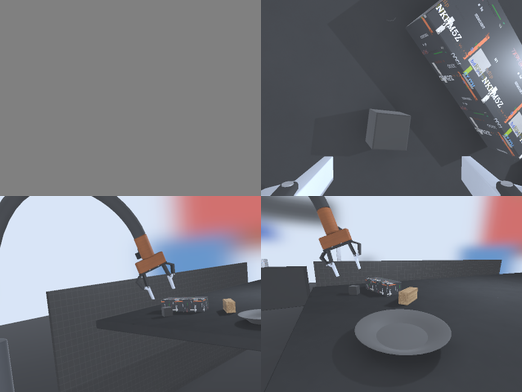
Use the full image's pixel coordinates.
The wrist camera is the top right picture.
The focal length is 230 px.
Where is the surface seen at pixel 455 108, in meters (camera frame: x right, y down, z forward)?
(0.069, 0.011, 0.242)

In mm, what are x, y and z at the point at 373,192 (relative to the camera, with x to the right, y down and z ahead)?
(-18, 92, 220)

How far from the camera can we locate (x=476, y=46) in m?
0.191

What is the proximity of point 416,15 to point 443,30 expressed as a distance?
0.052m

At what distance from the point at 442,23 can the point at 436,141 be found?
119 mm

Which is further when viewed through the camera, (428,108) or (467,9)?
(428,108)

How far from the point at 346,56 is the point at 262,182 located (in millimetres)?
127

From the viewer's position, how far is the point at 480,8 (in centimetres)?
19.0

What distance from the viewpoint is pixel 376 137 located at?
0.186m

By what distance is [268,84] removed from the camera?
0.188 meters

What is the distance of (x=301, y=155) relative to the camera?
0.199 metres

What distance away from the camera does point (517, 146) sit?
0.212m

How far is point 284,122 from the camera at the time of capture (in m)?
0.193

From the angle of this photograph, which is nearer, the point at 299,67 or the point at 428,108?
the point at 299,67

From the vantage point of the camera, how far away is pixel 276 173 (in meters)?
0.194

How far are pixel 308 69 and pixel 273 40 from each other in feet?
0.112
